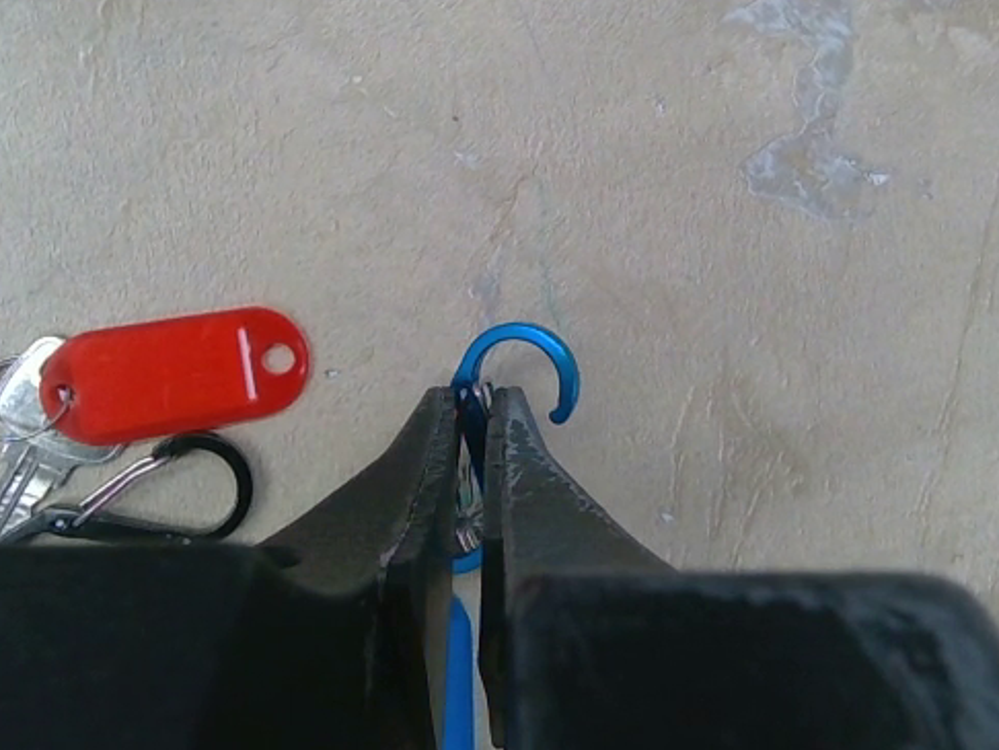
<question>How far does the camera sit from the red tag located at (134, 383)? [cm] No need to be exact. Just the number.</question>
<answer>15</answer>
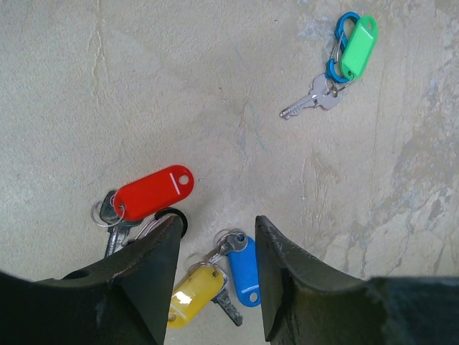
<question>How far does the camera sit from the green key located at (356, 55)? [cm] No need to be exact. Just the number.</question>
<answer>20</answer>
